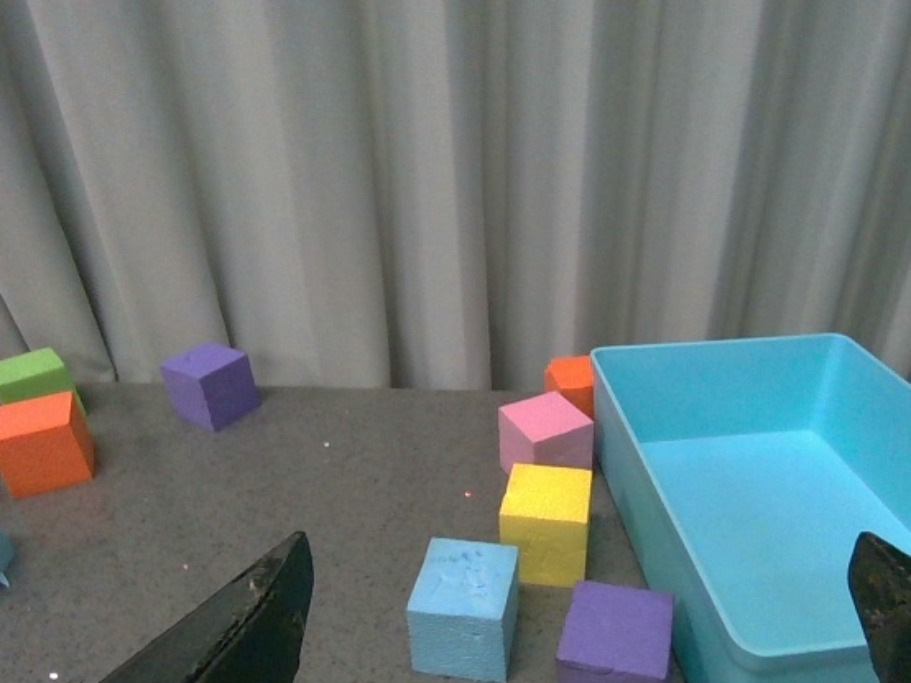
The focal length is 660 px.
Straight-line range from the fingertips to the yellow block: 33.7cm.
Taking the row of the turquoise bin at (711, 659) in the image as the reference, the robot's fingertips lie above it.
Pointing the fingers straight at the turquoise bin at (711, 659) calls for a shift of 9.5cm to the right and 21.7cm down.
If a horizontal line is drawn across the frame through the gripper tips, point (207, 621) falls below it.
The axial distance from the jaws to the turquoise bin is 15.3cm.
